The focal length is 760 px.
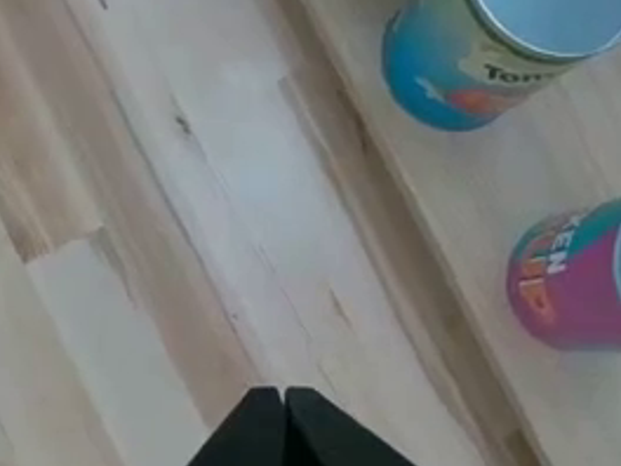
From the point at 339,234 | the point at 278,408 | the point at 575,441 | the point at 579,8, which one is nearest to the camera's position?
the point at 278,408

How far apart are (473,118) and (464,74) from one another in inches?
1.81

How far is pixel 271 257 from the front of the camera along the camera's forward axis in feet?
1.275

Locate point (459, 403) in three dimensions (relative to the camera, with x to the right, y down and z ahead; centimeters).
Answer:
(7.5, 8.8, 39.8)

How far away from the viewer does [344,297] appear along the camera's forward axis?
1.291 ft

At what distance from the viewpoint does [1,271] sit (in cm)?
36.0

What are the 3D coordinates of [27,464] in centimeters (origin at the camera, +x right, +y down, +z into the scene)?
(-13.7, 11.2, 35.0)

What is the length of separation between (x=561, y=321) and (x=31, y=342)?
0.790ft

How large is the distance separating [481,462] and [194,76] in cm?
24.5

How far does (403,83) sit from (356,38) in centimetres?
3.5

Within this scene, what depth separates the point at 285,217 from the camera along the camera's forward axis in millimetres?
393

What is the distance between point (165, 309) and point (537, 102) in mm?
202

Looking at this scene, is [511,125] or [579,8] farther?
[511,125]

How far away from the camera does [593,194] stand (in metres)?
0.379

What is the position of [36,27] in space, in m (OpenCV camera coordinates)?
(-0.139, -0.104, 0.381)

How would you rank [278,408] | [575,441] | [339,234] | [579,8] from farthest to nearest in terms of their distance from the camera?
1. [339,234]
2. [575,441]
3. [579,8]
4. [278,408]

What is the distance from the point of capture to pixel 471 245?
364 mm

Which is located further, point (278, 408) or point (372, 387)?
point (372, 387)

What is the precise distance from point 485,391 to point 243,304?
132 mm

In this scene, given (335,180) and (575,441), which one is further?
(335,180)

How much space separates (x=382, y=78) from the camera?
1.201 ft

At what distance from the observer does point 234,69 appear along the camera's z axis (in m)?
0.398

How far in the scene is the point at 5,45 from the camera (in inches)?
14.81
